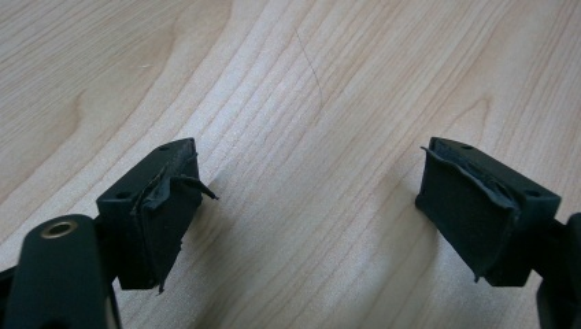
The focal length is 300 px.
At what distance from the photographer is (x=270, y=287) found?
90mm

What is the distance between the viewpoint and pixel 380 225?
98mm

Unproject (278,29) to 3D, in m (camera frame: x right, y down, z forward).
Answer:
(-0.005, -0.062, 0.135)

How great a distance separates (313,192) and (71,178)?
8.5 cm

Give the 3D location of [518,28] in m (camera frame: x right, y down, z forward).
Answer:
(0.105, -0.063, 0.136)

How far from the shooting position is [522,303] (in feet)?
0.284

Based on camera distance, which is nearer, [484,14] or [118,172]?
[118,172]

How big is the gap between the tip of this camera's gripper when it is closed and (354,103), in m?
0.031

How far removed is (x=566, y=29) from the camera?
135mm

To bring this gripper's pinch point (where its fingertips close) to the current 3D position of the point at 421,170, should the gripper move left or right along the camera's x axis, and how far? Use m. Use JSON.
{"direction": "right", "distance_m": 0.037}

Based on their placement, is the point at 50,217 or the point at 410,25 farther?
the point at 410,25

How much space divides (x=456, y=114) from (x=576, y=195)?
0.047m

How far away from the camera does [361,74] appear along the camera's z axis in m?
0.124

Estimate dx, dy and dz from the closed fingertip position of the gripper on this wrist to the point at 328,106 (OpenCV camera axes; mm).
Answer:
(5, -25, 6)

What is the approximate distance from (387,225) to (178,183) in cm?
6.6

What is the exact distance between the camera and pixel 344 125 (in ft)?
0.374

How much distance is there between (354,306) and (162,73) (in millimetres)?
115

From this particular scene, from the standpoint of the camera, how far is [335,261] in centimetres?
9.3

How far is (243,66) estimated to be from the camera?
0.414 feet

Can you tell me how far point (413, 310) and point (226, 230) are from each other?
0.202 feet

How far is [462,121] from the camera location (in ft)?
0.377

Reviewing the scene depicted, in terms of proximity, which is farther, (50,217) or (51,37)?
(51,37)

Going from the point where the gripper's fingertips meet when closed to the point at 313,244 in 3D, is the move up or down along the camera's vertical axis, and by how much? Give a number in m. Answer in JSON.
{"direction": "down", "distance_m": 0.024}

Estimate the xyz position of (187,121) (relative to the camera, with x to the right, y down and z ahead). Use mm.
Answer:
(-40, -17, 115)
